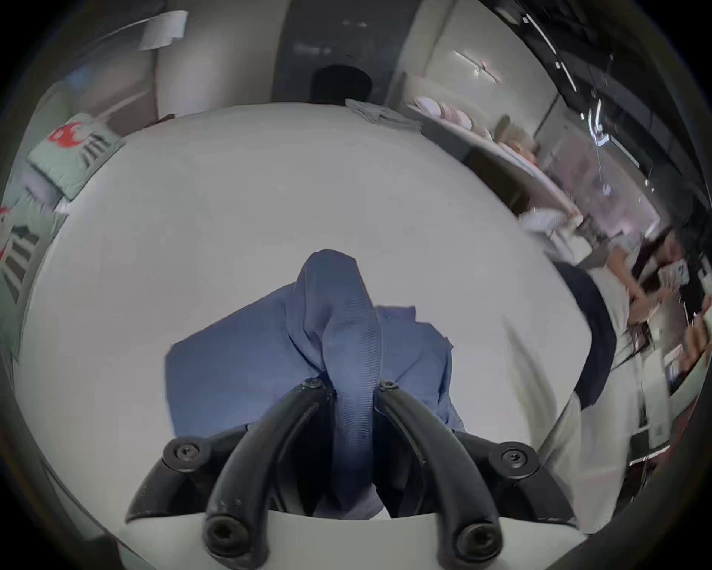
<question>What's the distance from my viewpoint to the surface at (411, 274), in cm? Answer in JSON.</question>
<answer>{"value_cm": 27.5}</answer>
<question>Checking: how far is the surface at (495, 274) from my camera right now, in cm? Answer in JSON.</question>
<answer>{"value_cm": 33.1}</answer>
<question>How far is the surface at (261, 397) located from the surface at (388, 319), in cm? Answer in JSON.</question>
<answer>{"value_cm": 14.0}</answer>
<question>Between the surface at (518, 313) and the surface at (183, 334), which is further from where the shot was taken? Answer in JSON.</question>
<answer>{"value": "surface at (518, 313)"}</answer>
<question>distance from camera to the surface at (221, 425), in cm? Answer in JSON.</question>
<answer>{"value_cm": 11.6}</answer>
<question>please estimate depth for the surface at (261, 397)
In cm, please. Answer in JSON.</question>
<answer>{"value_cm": 13.7}</answer>
<question>does the surface at (388, 319) exceed 9.4 cm in distance from the camera
Answer in JSON.</question>
<answer>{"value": true}</answer>
